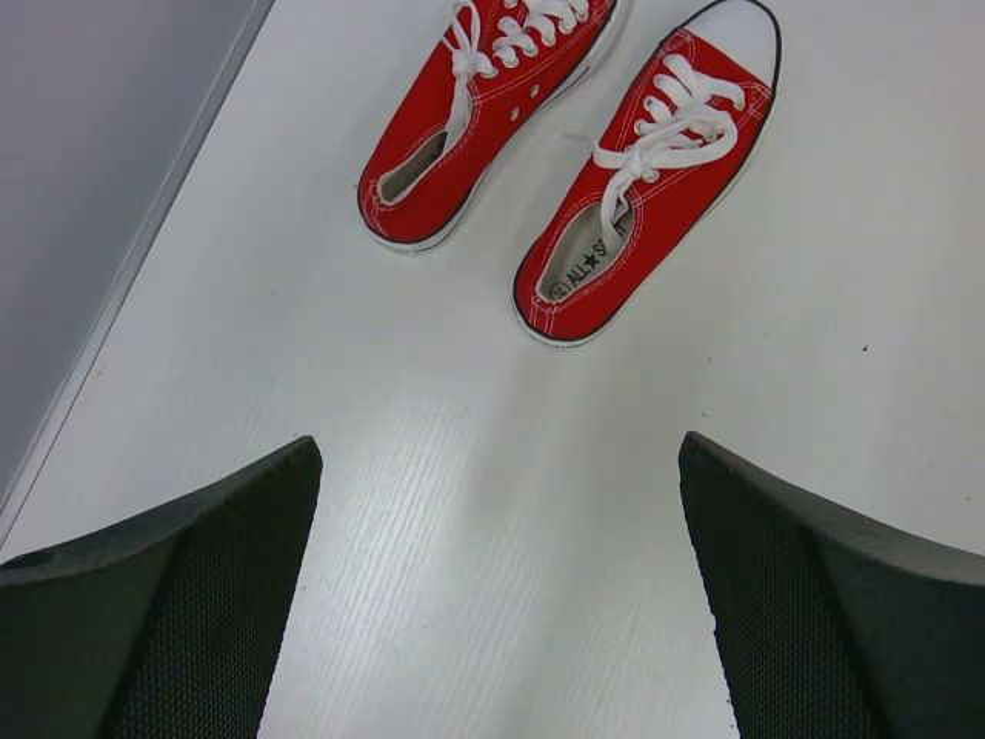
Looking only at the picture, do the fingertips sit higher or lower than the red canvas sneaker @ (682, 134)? In the picture, the fingertips appear lower than the red canvas sneaker @ (682, 134).
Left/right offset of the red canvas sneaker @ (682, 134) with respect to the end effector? Looks like 0.105 m right.
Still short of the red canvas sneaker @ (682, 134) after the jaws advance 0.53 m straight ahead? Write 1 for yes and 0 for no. 0
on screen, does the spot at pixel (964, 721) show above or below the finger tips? The spot at pixel (964, 721) appears below the finger tips in the photo.
